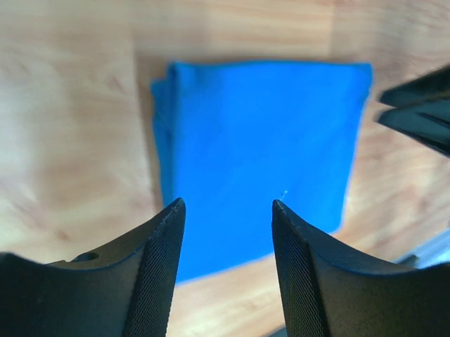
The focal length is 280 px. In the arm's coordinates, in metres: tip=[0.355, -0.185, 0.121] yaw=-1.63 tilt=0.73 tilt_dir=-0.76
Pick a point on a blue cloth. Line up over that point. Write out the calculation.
Blue cloth: pixel (252, 133)
Spot straight below the gripper: (177, 167)
Gap right in the image ~ 0.073 m
Gap up in the image ~ 0.019 m
Image right, in the arm's axes = (cos(yaw), sin(yaw)) = (cos(-1.63), sin(-1.63)) = (-0.059, -0.998)
Image up, in the arm's axes = (-sin(yaw), cos(yaw)) = (0.998, -0.059)
Move = gap right * image right + gap up * image up = 0.073 * (-0.059, -0.998) + 0.019 * (0.998, -0.059) = (0.015, -0.074) m
Target = tip + move = (0.355, -0.185) + (0.015, -0.074) = (0.370, -0.259) m
Distance to move = sqrt(0.015**2 + (-0.074)**2) = 0.076 m
Lined up to begin with (within 0.02 m)? 0.076 >= 0.02, so no
